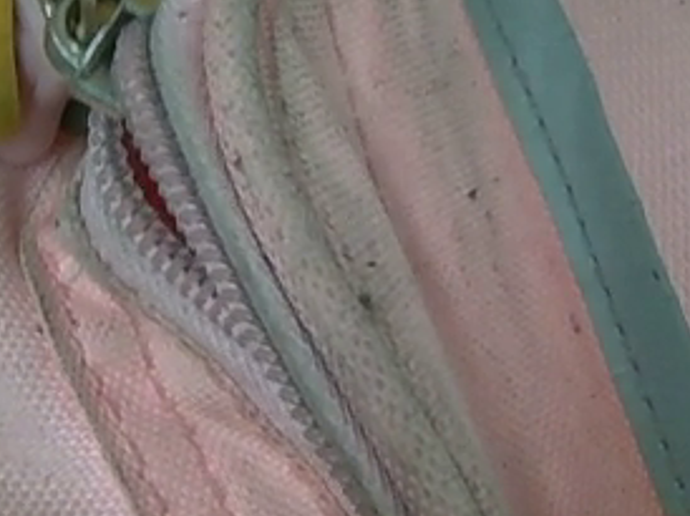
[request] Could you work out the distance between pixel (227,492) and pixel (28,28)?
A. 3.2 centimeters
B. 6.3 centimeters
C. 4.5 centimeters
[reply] C. 4.5 centimeters
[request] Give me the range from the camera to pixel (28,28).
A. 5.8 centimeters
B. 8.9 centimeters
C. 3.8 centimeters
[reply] B. 8.9 centimeters
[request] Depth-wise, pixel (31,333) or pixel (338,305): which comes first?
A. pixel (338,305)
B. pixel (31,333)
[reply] A. pixel (338,305)
